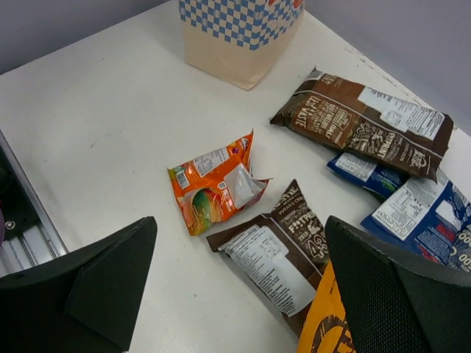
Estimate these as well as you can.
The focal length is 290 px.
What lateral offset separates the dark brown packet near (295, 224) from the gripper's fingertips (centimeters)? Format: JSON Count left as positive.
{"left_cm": -7.4}
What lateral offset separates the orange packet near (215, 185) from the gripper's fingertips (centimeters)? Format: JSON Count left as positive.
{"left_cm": 4.0}
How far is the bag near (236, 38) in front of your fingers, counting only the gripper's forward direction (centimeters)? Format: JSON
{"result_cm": 41.6}
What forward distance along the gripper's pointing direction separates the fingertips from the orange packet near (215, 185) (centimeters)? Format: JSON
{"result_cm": 20.2}
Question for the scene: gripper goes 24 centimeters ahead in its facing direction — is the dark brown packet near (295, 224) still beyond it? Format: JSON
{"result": false}
